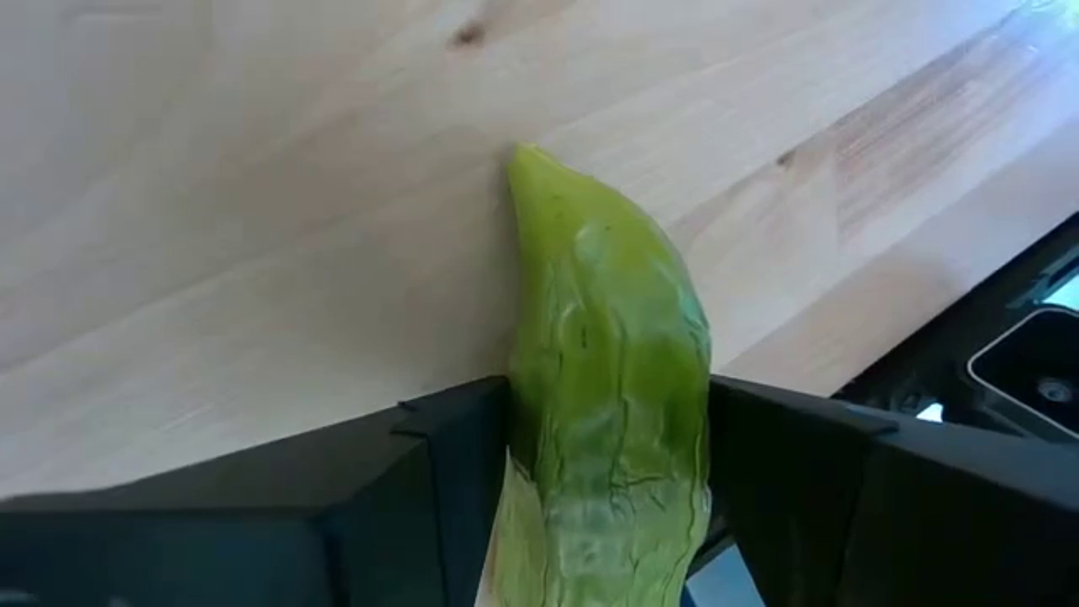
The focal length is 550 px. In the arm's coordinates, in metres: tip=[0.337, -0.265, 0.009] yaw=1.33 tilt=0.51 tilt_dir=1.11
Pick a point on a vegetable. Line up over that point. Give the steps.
Vegetable: pixel (599, 371)
Where the gripper would land: (594, 404)
Offset right in the picture ≈ -0.010 m
Offset up in the picture ≈ 0.018 m
Picture right, in the arm's axes = (cos(yaw), sin(yaw)) = (cos(1.33), sin(1.33)) = (0.238, 0.971)
Picture up, in the arm's axes = (-sin(yaw), cos(yaw)) = (-0.971, 0.238)
Move = offset right · picture right + offset up · picture up = -0.010 · (0.238, 0.971) + 0.018 · (-0.971, 0.238) = (-0.020, -0.005) m
Goal = tip + move = (0.337, -0.265) + (-0.020, -0.005) = (0.317, -0.270) m
Length of the move = √((-0.020)² + (-0.005)²) = 0.021 m
Lined up to begin with (within 0.02 m)? 0.021 ≥ 0.02, so no
